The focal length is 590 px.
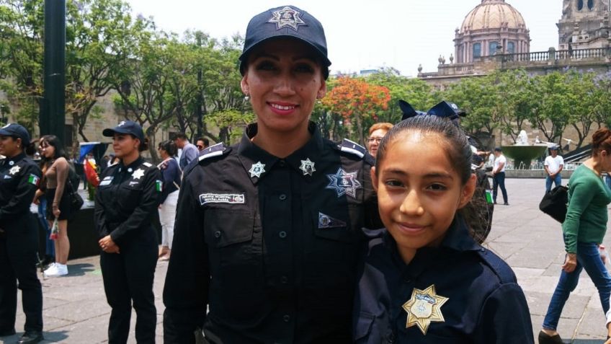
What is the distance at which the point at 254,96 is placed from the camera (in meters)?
2.05

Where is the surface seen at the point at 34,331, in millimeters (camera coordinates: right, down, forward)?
(-2265, 1333, 4969)

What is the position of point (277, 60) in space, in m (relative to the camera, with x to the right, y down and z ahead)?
(-0.09, -0.38, 2.01)

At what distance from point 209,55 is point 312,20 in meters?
30.6

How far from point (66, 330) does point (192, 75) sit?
2762 cm

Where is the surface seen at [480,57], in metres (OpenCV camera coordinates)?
(17.16, -11.25, 58.28)

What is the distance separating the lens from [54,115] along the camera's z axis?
749 centimetres

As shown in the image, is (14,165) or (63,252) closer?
(14,165)

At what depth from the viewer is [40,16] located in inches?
944

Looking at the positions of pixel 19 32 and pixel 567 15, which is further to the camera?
pixel 567 15

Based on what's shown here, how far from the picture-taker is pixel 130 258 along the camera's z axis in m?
4.52

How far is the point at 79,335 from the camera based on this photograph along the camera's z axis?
5215mm

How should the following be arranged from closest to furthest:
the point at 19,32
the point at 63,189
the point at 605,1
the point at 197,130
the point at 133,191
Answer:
the point at 133,191, the point at 63,189, the point at 19,32, the point at 197,130, the point at 605,1

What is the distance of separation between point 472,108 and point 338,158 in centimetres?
4581

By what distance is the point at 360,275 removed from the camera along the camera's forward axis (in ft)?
6.26

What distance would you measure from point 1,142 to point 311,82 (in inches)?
174

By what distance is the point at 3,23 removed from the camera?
78.7 ft

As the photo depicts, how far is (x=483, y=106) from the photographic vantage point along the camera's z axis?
1794 inches

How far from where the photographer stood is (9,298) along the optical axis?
5.23m

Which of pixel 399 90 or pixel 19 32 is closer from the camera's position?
pixel 19 32

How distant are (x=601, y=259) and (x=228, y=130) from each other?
112ft

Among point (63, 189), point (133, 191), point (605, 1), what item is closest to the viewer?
point (133, 191)

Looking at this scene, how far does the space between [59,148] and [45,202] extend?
52.2 inches
